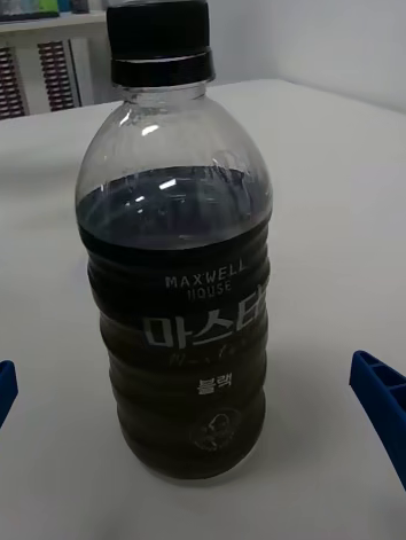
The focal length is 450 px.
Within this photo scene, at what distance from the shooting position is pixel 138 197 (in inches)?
5.10

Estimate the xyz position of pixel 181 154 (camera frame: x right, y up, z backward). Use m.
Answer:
(-0.006, 0.034, -0.130)

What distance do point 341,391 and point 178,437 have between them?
10.1cm

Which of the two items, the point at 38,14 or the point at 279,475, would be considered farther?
the point at 38,14

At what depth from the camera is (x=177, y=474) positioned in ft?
0.631

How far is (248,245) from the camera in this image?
14.2 centimetres

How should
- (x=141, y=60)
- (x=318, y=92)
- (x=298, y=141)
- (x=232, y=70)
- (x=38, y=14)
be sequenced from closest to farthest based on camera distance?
(x=141, y=60) < (x=298, y=141) < (x=318, y=92) < (x=232, y=70) < (x=38, y=14)

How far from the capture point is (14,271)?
34.5 cm

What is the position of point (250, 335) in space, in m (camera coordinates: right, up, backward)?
(0.017, -0.023, -0.165)

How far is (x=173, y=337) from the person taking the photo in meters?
0.149

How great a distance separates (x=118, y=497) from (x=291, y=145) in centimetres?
47.0

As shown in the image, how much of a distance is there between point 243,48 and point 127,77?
3.284ft

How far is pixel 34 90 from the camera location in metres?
1.408

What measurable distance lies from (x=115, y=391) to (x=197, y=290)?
7.4 cm

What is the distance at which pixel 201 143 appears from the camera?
132 millimetres

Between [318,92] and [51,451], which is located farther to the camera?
[318,92]

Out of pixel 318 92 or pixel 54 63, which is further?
pixel 54 63

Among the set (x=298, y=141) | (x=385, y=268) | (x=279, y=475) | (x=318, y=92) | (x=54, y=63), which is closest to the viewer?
(x=279, y=475)

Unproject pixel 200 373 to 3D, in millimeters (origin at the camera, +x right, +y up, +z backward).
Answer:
(-1, -36, -160)

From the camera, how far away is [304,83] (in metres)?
0.845

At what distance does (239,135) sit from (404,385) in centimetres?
8.9

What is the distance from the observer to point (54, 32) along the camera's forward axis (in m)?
1.299

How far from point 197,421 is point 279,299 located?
0.145 m
